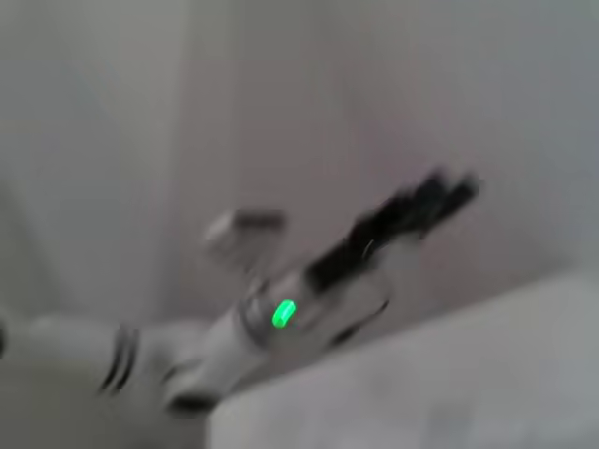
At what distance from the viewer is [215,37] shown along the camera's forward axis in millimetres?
829

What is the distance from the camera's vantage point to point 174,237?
969mm

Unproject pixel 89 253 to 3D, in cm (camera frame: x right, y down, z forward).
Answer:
(-37.4, 4.7, 98.6)

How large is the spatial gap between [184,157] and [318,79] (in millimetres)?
246

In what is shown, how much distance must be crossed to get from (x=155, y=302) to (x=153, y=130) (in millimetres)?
321

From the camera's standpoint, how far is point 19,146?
903mm

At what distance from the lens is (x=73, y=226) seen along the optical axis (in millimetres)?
964

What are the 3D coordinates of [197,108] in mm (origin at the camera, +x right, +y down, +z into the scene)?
(-167, -179, 873)

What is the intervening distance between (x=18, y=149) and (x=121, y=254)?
233 mm

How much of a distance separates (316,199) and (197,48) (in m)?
0.297

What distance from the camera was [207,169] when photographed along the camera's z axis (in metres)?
0.915

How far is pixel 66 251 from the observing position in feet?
3.228

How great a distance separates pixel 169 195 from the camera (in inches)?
36.83

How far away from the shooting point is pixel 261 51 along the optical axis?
0.838 meters

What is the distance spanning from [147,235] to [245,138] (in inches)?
9.64

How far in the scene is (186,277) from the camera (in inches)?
39.47

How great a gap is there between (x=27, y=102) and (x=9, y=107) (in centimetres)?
3.0

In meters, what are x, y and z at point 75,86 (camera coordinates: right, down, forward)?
(-0.349, -0.211, 0.865)
